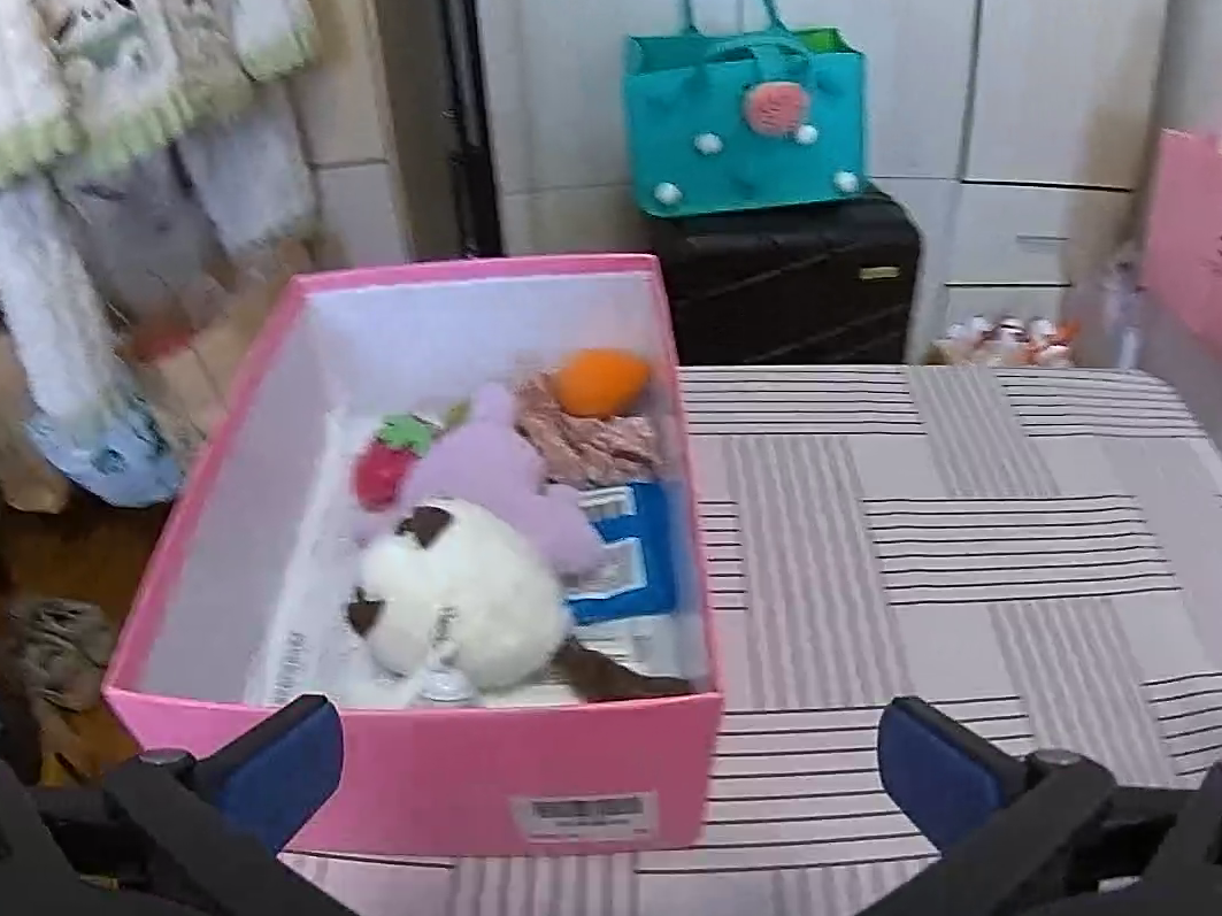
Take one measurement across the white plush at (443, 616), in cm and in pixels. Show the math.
Actual span ~ 7.8 cm
Opposite edges: (380, 664), (536, 548)
Apparent span = sqrt((536 - 380)**2 + (664 - 548)**2) = 194 px
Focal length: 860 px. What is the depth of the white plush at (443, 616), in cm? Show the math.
Distance from the camera = focal length * actual span / apparent span = 860 * 7.8 / 194 = 34.6 cm
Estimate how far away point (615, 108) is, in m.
1.104
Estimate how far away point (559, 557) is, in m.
0.390
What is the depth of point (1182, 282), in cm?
98.3
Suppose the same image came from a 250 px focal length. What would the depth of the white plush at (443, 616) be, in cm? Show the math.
Distance from the camera = focal length * actual span / apparent span = 250 * 7.8 / 194 = 10.1 cm
